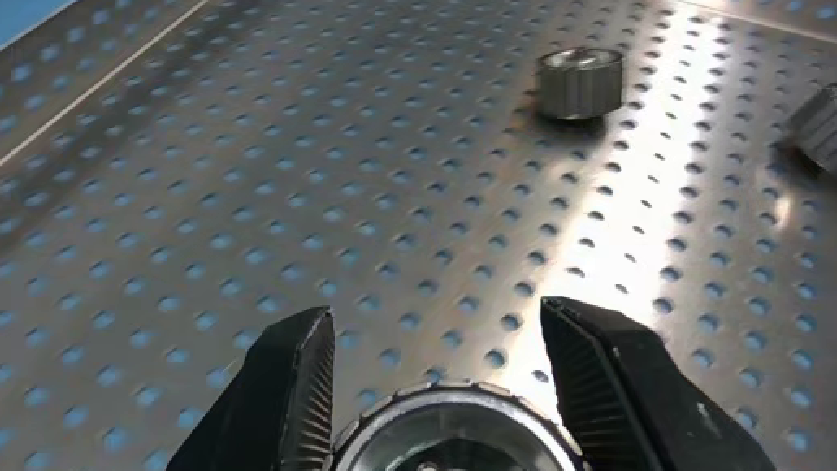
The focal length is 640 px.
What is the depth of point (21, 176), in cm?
25.6
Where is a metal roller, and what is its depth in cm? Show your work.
Position in the image: (579, 85)
Opposite edges: (537, 83), (623, 83)
Span in pixels = 623 - 537 = 86 px
True span ~ 3.6 cm
Distance from the camera = focal length * true span / span in pixels = 640 * 3.6 / 86 = 26.8 cm
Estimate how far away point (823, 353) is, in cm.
21.1
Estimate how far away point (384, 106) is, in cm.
28.6
